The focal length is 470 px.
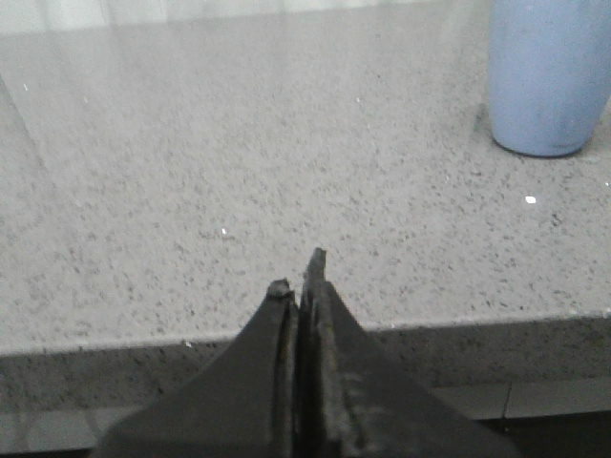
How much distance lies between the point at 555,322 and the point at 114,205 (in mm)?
232

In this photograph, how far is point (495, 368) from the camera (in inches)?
7.52

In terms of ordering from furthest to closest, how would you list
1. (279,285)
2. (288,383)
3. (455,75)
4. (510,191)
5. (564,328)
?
1. (455,75)
2. (510,191)
3. (564,328)
4. (279,285)
5. (288,383)

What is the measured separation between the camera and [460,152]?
298 mm

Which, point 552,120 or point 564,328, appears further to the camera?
point 552,120

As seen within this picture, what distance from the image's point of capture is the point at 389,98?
386mm

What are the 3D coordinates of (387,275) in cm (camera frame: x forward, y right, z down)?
(20.5, 3.5, 3.0)

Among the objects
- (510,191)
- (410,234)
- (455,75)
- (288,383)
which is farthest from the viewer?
(455,75)

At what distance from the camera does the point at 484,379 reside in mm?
194

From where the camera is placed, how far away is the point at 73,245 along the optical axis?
0.244 meters

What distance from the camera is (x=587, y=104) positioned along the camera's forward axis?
0.848 feet

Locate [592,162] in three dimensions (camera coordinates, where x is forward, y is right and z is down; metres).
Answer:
(0.274, 0.166, -0.026)

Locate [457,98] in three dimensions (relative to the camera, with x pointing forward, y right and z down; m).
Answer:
(0.375, 0.121, -0.087)

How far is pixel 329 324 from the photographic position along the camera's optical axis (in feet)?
0.306

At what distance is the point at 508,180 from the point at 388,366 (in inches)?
8.37

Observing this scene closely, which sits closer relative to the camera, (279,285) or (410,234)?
(279,285)

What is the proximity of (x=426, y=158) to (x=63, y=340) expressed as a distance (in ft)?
0.717

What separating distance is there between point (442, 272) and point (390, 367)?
0.132m

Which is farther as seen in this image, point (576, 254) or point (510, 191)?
point (510, 191)

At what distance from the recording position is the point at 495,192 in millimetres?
255

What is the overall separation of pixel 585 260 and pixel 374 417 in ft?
0.586

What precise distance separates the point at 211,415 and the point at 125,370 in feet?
0.489

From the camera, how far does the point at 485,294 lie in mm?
191
